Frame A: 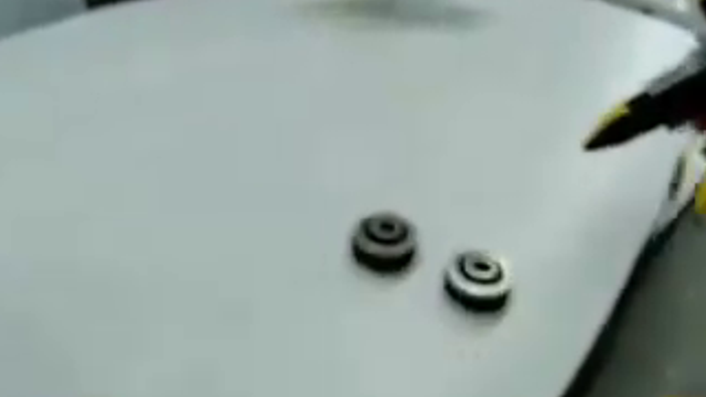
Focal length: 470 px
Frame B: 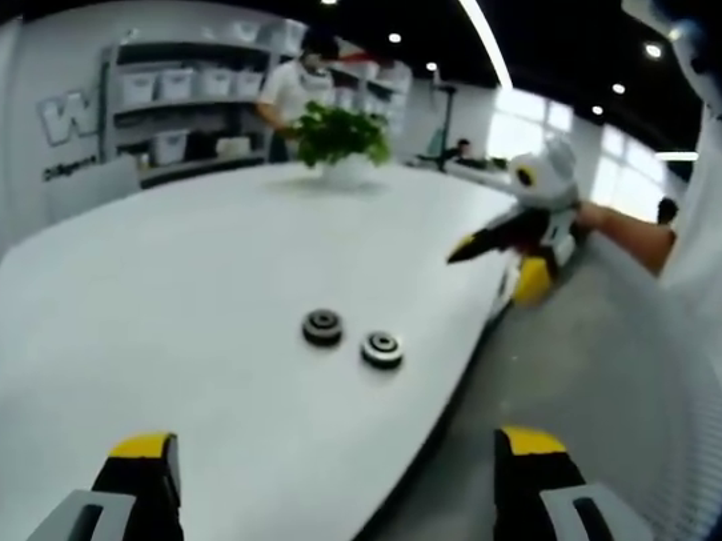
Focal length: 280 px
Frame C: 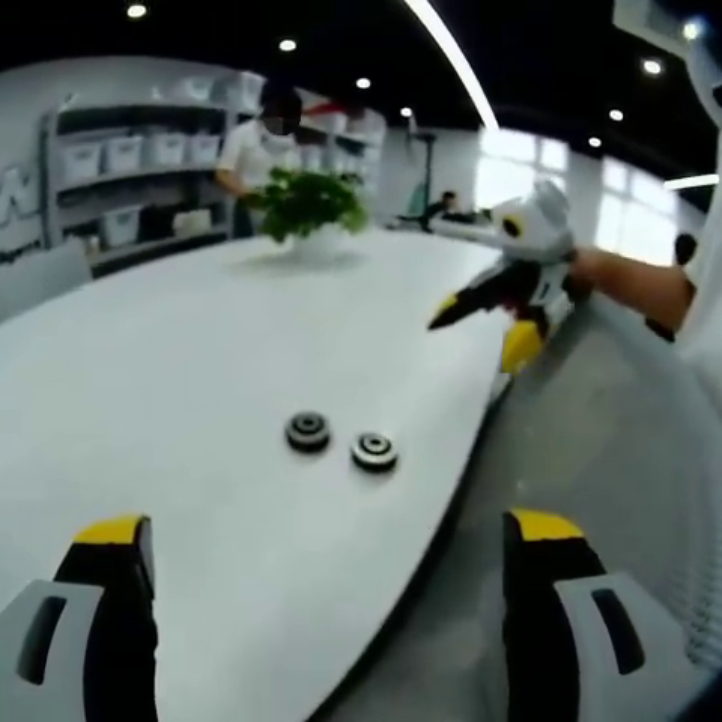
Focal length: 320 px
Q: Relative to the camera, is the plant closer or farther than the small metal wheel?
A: farther
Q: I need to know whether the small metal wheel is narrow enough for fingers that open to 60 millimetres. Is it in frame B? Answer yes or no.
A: yes
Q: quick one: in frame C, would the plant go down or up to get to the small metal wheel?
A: down
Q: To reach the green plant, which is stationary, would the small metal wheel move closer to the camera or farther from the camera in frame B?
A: farther
